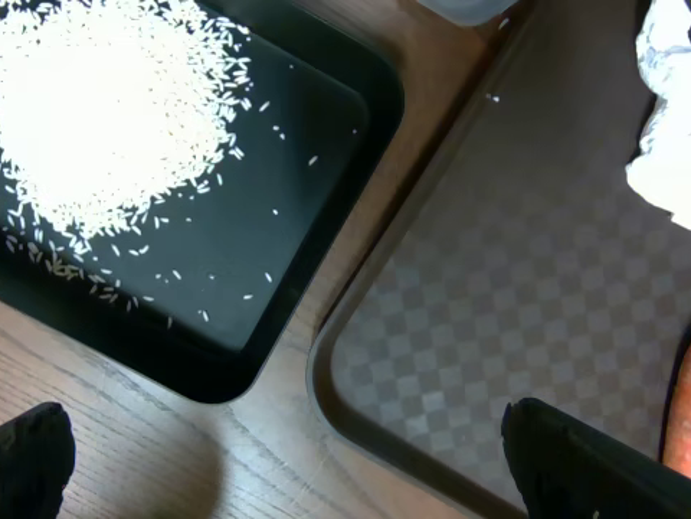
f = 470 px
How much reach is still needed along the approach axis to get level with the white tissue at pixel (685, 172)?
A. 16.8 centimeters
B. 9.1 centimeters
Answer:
A. 16.8 centimeters
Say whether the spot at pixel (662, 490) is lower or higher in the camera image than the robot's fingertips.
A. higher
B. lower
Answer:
B. lower
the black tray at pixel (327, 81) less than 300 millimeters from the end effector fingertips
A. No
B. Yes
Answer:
B. Yes
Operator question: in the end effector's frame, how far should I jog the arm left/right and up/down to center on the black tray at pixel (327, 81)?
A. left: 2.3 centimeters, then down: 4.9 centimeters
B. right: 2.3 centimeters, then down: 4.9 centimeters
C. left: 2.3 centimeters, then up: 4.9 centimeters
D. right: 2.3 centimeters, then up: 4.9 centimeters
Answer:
D. right: 2.3 centimeters, then up: 4.9 centimeters
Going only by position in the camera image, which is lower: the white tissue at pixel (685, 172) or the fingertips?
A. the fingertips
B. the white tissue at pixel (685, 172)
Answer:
A. the fingertips
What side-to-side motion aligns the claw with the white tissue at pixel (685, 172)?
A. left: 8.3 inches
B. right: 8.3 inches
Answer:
B. right: 8.3 inches
